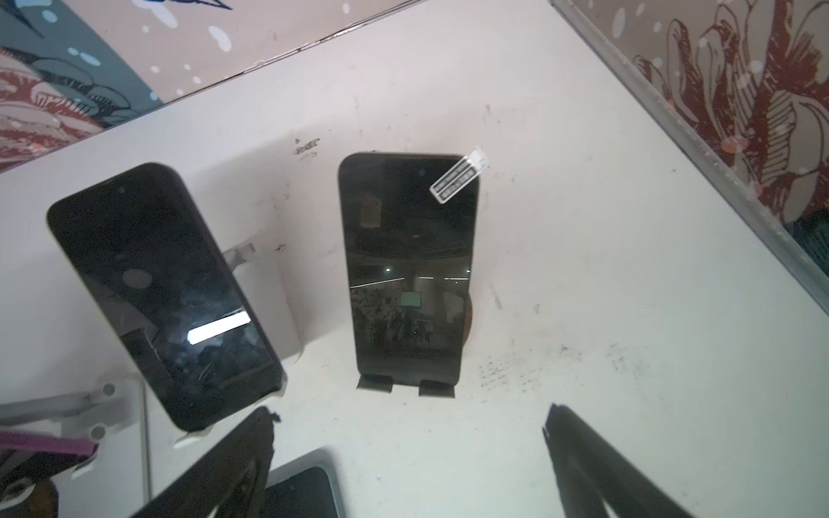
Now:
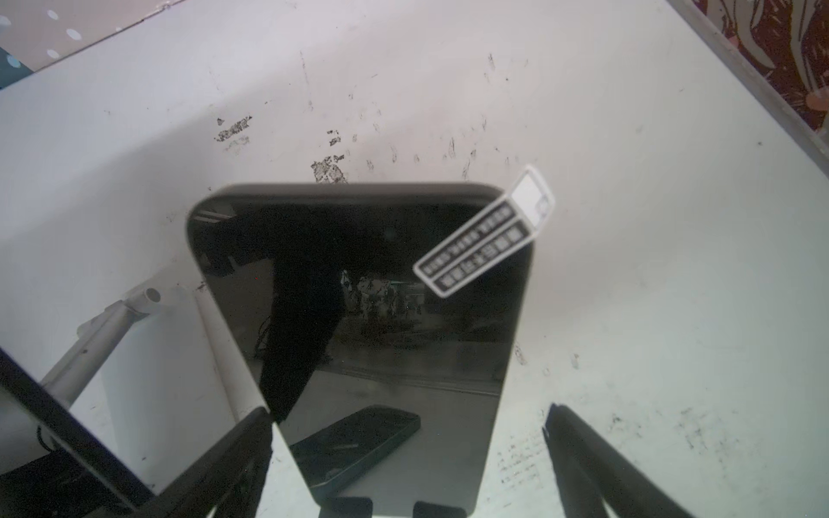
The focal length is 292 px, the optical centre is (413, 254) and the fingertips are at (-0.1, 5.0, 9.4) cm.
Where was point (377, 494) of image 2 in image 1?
[396, 374]
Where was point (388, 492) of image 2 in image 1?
[404, 372]
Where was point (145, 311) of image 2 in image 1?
[245, 257]
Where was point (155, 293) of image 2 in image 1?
[252, 247]
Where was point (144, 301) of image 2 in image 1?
[247, 249]
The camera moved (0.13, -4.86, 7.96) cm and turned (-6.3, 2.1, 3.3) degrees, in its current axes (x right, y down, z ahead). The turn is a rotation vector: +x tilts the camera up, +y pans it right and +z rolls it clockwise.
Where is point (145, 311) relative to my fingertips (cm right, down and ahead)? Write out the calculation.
Same point in image 1: (245, 257)
Lens distortion: small
Corrected for the turn = (245, 257) rotated by (6.3, -2.1, -3.3) degrees = (229, 235)
Parallax in x = 229 - 145 = 84 px
Pixels from centre = 229 - 413 = -184 px
Depth = (focal length * move right - pixels from centre * move ahead) / parallax = (292 * 0.13 - (-184) * 7.96) / 84 = (37.96 - (-1464.64)) / 84 = 1502.6 / 84 = 17.9 cm
Right of the camera ≈ -16.5 cm
Down from the camera ≈ 3.3 cm
From the fingertips = (right, down, depth) - fingertips = (-16.5, 3.3, 17.9) - (-0.1, 5.0, 9.4) = (-16.4, -1.7, 8.5) cm
Between the fingers? no
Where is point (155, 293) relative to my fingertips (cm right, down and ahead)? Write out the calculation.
Same point in image 1: (252, 247)
Lens distortion: small
Corrected for the turn = (252, 247) rotated by (6.3, -2.1, -3.3) degrees = (235, 224)
Parallax in x = 235 - 155 = 80 px
Pixels from centre = 235 - 413 = -178 px
Depth = (focal length * move right - pixels from centre * move ahead) / parallax = (292 * 0.13 - (-178) * 7.96) / 80 = (37.96 - (-1416.88)) / 80 = 1454.84 / 80 = 18.2 cm
Right of the camera = (x - centre x) * depth / focal length = (155 - 413) * 18.2 / 292 = -16.1 cm
Down from the camera = (y - centre y) * depth / focal length = (293 - 254) * 18.2 / 292 = 2.4 cm
From the fingertips = (right, down, depth) - fingertips = (-16.1, 2.4, 18.2) - (-0.1, 5.0, 9.4) = (-16.0, -2.6, 8.8) cm
Between the fingers? no
